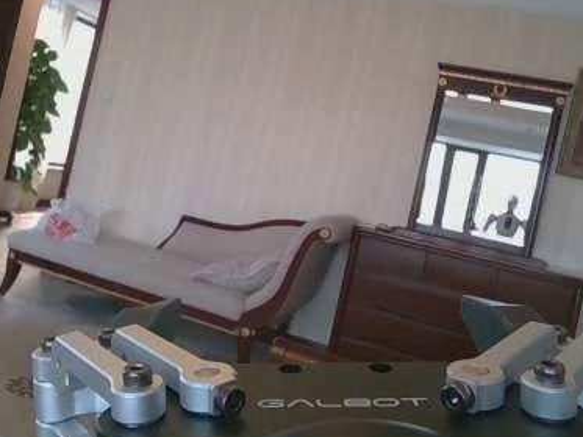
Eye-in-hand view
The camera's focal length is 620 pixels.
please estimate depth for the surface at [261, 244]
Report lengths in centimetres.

365.3 cm

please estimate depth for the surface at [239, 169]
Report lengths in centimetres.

379.1 cm

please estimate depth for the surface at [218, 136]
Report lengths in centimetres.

382.4 cm

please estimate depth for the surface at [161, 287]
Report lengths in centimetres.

318.2 cm

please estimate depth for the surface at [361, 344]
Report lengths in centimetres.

318.4 cm

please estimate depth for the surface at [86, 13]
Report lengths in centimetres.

430.2 cm

